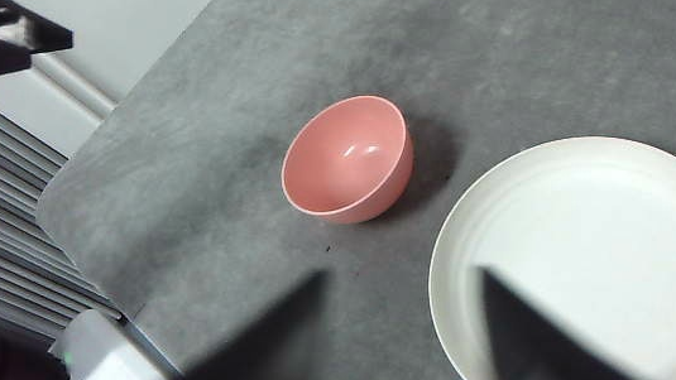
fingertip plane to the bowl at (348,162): 38.5 centimeters.
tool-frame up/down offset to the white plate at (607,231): Down 12.5 centimeters.
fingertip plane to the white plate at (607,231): 24.3 centimeters.
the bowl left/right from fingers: Left 4.8 centimeters.
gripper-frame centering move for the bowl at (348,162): Left 4.8 centimeters, down 13.2 centimeters.
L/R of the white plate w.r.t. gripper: Right.
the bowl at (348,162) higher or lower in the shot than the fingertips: Higher.
